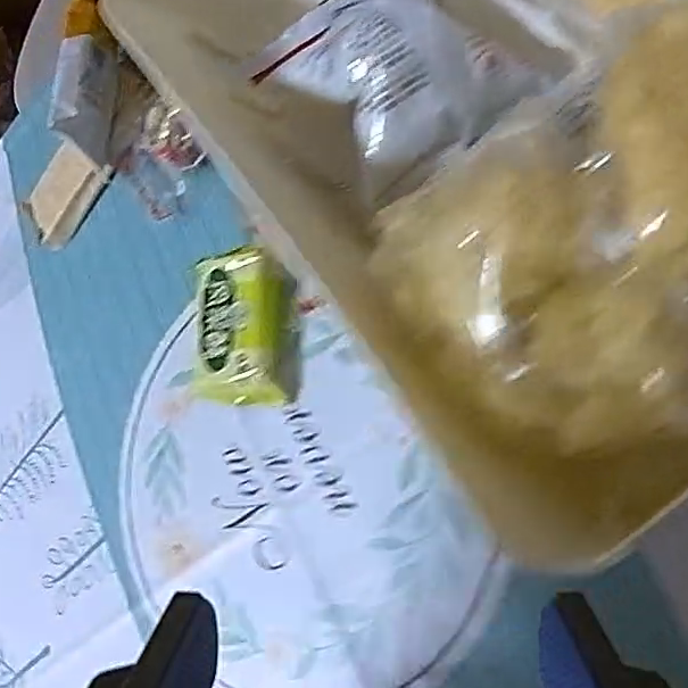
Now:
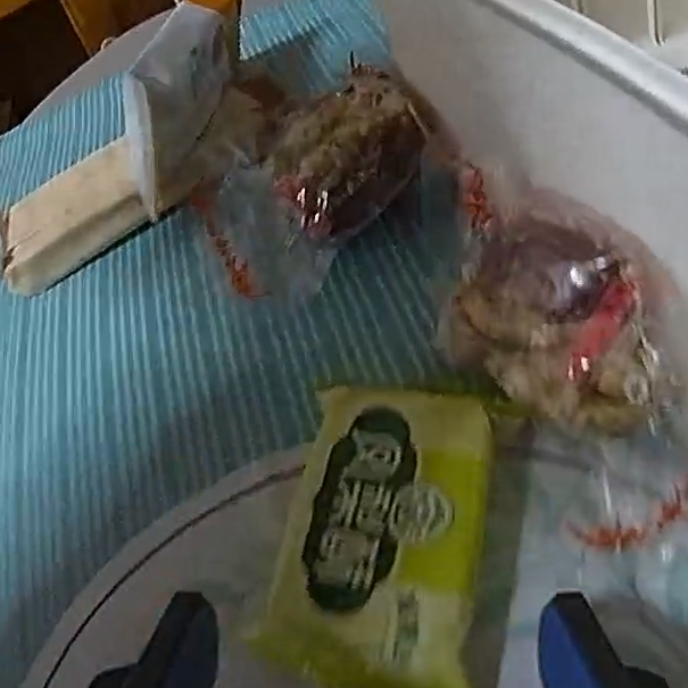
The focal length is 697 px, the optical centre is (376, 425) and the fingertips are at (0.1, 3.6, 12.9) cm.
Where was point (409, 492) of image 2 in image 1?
[234, 306]
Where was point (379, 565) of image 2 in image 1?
[230, 343]
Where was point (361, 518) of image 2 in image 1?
[219, 324]
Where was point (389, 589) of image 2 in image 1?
[234, 353]
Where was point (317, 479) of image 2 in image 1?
[200, 312]
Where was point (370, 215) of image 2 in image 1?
[200, 153]
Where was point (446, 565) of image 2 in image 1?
[254, 335]
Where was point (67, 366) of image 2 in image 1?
[94, 284]
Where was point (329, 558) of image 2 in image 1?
[211, 346]
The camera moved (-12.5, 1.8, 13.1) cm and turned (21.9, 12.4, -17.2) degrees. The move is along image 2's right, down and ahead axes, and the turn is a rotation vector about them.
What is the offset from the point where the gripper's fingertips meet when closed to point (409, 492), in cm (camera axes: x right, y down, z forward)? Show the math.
In image 1: (234, 306)
Lens distortion: small
Without the rotation = (234, 306) rotated by (-21.9, -12.4, 17.2) degrees = (73, 510)
Disparity in x = 73 - 409 = -336 px
Pixels from centre = 73 - 376 = -303 px
Depth = (focal length · move right - pixels from centre · move ahead) / disparity = (697 · (-12.5) - (-303) · 13.1) / (-336) = (-8712.5 - (-3969.3)) / (-336) = -4743.2 / (-336) = 14.1 cm
Right of the camera = (x - centre x) · depth / focal length = (409 - 376) · 14.1 / 697 = 0.7 cm
Down from the camera = (y - centre y) · depth / focal length = (492 - 425) · 14.1 / 697 = 1.4 cm
Offset = (right, down, depth) - fingertips = (0.7, 1.4, 14.1) - (0.1, 3.6, 12.9) = (0.6, -2.2, 1.2) cm
Between the fingers? no
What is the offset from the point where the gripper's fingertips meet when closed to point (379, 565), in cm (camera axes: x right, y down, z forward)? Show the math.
In image 1: (230, 343)
Lens distortion: small
Without the rotation = (230, 343) rotated by (-21.9, -12.4, 17.2) degrees = (51, 546)
Disparity in x = 51 - 379 = -328 px
Pixels from centre = 51 - 376 = -325 px
Depth = (focal length · move right - pixels from centre · move ahead) / disparity = (697 · (-12.5) - (-325) · 13.1) / (-328) = (-8712.5 - (-4257.5)) / (-328) = -4455 / (-328) = 13.6 cm
Right of the camera = (x - centre x) · depth / focal length = (379 - 376) · 13.6 / 697 = 0.1 cm
Down from the camera = (y - centre y) · depth / focal length = (565 - 425) · 13.6 / 697 = 2.7 cm
Offset = (right, down, depth) - fingertips = (0.1, 2.7, 13.6) - (0.1, 3.6, 12.9) = (0.0, -0.9, 0.7) cm
Between the fingers? maybe
